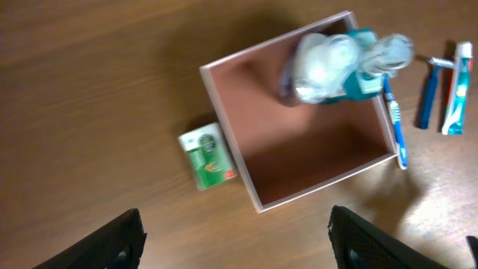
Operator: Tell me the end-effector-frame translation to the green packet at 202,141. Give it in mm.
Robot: Left: 56 millimetres / down: 91 millimetres / forward: 242 millimetres
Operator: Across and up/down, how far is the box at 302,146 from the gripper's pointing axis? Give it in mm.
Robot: Right: 100 millimetres / down: 115 millimetres
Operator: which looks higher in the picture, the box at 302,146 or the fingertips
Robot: The box at 302,146
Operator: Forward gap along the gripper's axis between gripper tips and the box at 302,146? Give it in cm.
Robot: 27.2 centimetres
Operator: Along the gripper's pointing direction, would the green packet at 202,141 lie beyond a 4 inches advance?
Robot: Yes
